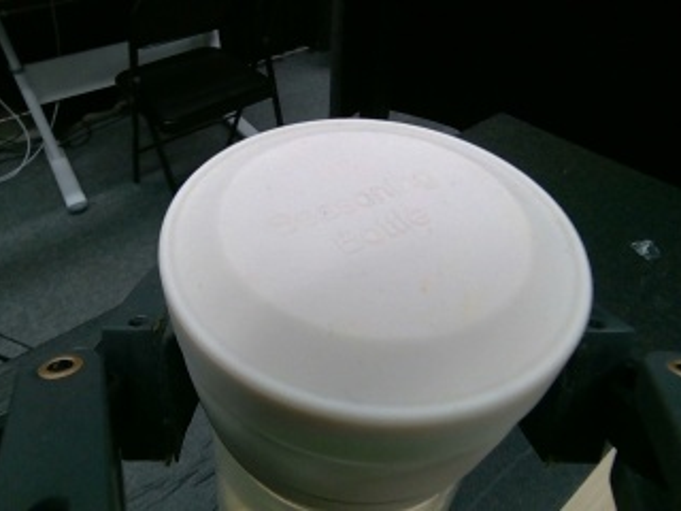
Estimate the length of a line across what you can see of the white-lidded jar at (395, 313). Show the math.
Real size ≈ 5.7 cm
Edges: (171, 316), (588, 311)
Size in pixels = sqrt((588 - 171)^2 + (316 - 311)^2) = 417 px
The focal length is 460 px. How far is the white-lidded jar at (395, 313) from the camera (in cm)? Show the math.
Distance from the camera = focal length * real size / size in pixels = 460 * 5.7 / 417 = 6.3 cm
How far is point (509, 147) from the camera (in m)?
0.37
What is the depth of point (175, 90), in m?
1.46
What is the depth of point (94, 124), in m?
2.27
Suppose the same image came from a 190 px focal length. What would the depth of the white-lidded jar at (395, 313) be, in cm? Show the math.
Distance from the camera = focal length * real size / size in pixels = 190 * 5.7 / 417 = 2.6 cm
